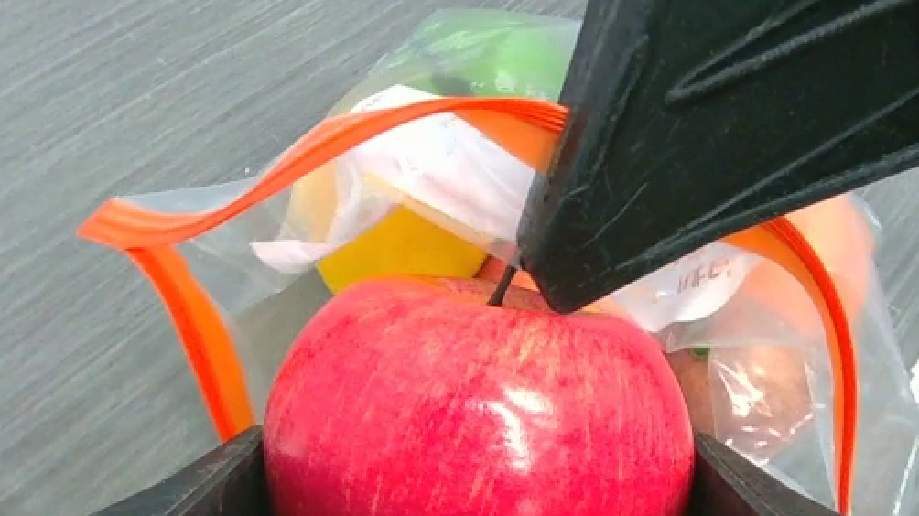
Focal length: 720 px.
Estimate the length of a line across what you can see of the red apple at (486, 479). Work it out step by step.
True size ≈ 7.0 cm
Edge pixels: (270, 479), (691, 479)
Size in pixels = 691 − 270 = 421 px
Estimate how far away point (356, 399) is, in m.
0.11
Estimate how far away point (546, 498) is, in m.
0.10
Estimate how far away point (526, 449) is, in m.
0.10
